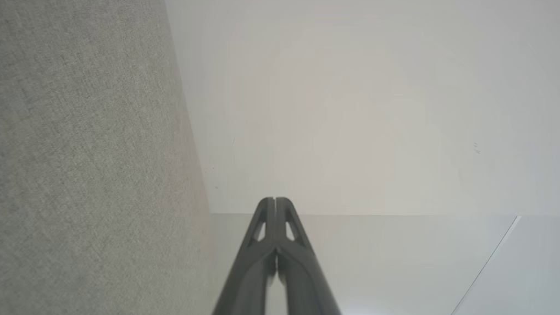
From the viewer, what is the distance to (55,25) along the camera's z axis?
155 mm

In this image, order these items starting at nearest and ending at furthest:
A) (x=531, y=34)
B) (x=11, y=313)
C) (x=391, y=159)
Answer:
1. (x=11, y=313)
2. (x=531, y=34)
3. (x=391, y=159)

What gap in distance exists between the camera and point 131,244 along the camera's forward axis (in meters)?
0.221

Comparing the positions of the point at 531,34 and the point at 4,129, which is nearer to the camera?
the point at 4,129

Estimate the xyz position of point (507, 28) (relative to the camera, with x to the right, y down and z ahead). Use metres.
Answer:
(0.372, -0.211, 0.429)

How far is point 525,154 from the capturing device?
569 mm

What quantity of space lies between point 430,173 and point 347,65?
328 millimetres

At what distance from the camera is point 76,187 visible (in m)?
0.169

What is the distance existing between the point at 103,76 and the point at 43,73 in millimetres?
53

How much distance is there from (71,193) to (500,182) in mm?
788

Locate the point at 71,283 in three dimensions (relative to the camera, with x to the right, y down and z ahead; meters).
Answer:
(-0.129, 0.078, 0.161)

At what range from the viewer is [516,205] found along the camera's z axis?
2.144ft

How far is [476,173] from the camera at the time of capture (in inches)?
23.96

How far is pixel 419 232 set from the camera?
0.731 meters

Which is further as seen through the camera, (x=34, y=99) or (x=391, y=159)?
(x=391, y=159)

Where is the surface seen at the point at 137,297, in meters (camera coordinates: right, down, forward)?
(-0.122, 0.120, 0.225)

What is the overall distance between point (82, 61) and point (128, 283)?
0.171 m

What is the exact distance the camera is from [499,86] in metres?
0.488

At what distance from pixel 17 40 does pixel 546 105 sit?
2.451 ft

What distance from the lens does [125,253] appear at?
21.3 cm

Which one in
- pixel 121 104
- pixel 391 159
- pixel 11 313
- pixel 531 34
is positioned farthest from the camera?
pixel 391 159

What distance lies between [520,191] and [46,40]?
2.844 feet

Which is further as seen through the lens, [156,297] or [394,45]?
[394,45]
